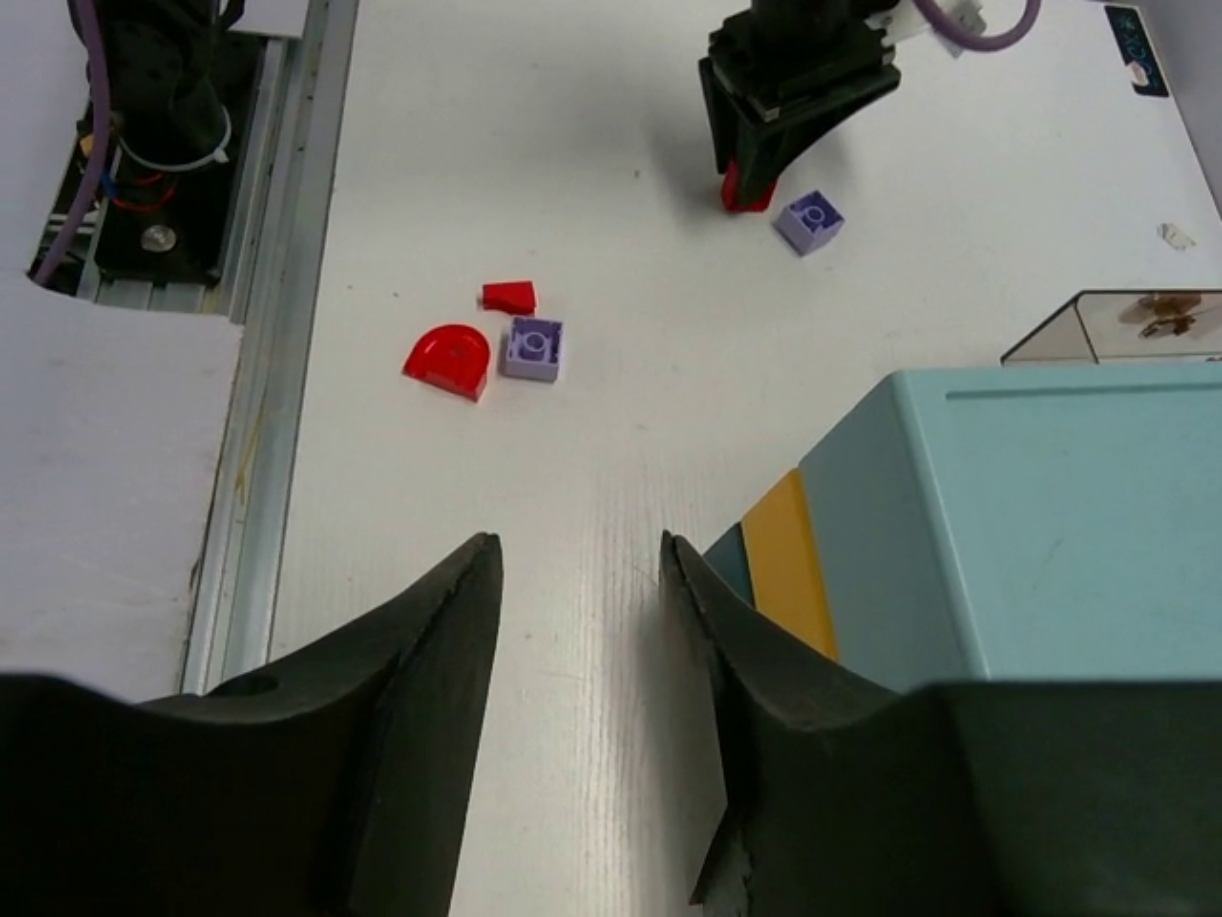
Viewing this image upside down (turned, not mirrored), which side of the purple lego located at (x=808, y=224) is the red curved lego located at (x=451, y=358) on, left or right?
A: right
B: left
A
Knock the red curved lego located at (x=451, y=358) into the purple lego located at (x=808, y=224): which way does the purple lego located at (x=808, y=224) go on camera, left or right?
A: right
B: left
A
